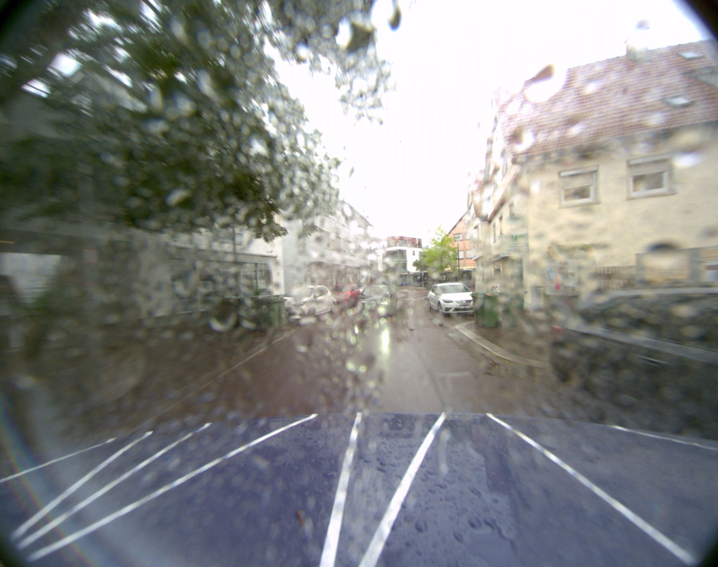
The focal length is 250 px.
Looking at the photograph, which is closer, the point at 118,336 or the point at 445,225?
the point at 118,336

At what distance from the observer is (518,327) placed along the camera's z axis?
749 centimetres

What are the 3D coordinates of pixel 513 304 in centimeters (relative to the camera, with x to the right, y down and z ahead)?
(453, 53, 747)

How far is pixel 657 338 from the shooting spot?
2.13 meters

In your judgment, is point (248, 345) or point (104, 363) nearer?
point (104, 363)

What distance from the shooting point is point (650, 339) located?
83.9 inches

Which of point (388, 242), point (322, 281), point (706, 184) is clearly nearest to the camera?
point (706, 184)

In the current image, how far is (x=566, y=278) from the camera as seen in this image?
27.3ft

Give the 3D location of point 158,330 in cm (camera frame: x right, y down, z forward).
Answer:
(-737, 161, 922)

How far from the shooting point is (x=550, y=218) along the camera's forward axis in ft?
30.3

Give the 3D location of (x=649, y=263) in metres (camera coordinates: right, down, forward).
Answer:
(7.81, -0.60, 6.81)

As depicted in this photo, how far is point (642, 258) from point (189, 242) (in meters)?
15.2

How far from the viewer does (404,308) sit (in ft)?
51.9

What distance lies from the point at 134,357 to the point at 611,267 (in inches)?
526

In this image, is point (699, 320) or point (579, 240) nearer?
point (699, 320)

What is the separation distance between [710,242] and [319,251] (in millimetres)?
17920

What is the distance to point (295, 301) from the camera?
10.3m

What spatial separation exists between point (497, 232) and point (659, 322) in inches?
651

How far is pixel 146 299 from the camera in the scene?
8.98 meters

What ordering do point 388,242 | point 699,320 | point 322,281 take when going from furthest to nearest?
point 388,242
point 322,281
point 699,320

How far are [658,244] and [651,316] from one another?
375 inches

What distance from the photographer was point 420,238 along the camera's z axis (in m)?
71.0

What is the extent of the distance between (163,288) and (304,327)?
5.46m
